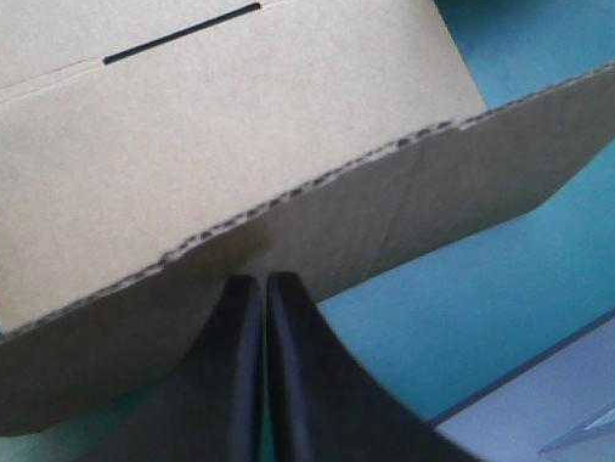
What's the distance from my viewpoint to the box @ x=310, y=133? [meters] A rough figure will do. 0.21
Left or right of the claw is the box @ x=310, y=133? right
